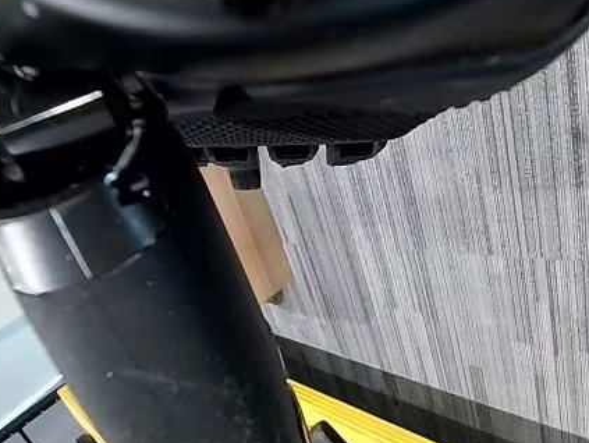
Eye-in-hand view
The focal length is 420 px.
* **the surface at (272, 99) camera distance:** 0.071 m
* **distance camera to the surface at (268, 204):** 1.081 m
* **nearest pick (the surface at (481, 80), the surface at (518, 393)):** The surface at (481, 80)
